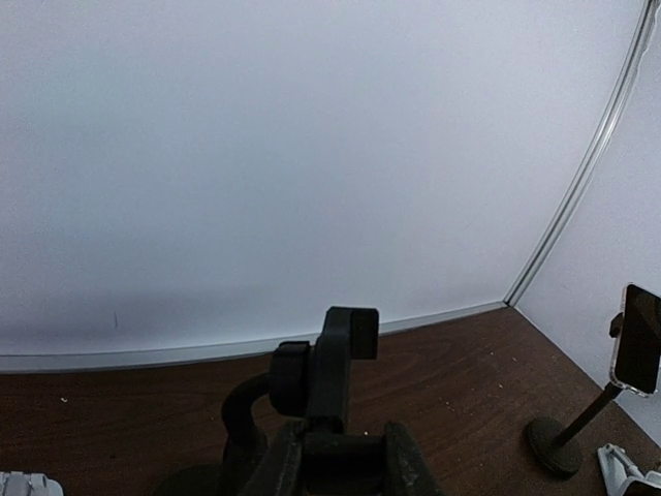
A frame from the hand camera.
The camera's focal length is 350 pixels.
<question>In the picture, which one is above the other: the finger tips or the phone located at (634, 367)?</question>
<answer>The phone located at (634, 367) appears above the finger tips in the picture.</answer>
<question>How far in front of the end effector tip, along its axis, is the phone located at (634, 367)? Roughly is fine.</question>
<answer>Around 16 cm forward.</answer>
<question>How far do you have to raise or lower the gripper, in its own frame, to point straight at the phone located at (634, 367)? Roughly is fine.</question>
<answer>Move 15 cm down.</answer>
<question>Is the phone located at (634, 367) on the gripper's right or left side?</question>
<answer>I'm going with right.</answer>
